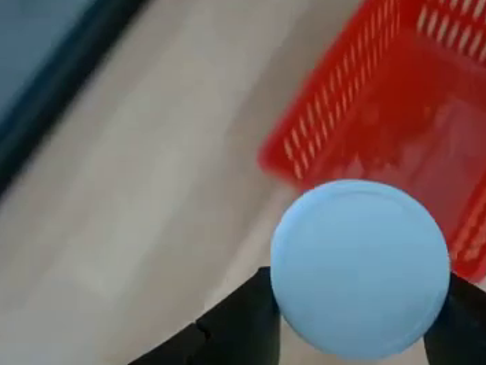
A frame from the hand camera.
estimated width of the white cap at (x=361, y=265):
34 millimeters
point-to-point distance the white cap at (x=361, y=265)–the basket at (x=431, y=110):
206 millimeters
